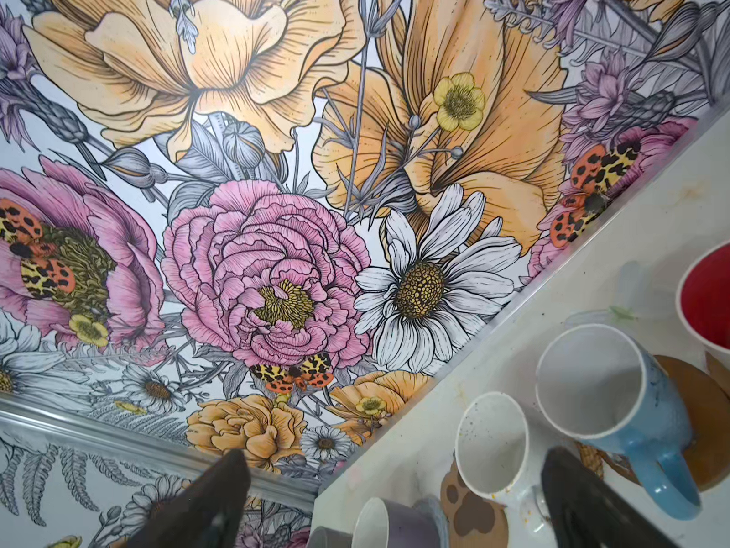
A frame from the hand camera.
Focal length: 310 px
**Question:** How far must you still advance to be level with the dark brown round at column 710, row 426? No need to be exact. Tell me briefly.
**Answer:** Something like 10 centimeters.

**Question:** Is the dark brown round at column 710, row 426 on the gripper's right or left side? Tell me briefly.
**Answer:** Right, judging by the image.

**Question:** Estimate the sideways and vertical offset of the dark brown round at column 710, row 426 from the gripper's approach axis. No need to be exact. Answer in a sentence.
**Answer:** It's 25 centimeters right and 11 centimeters down.

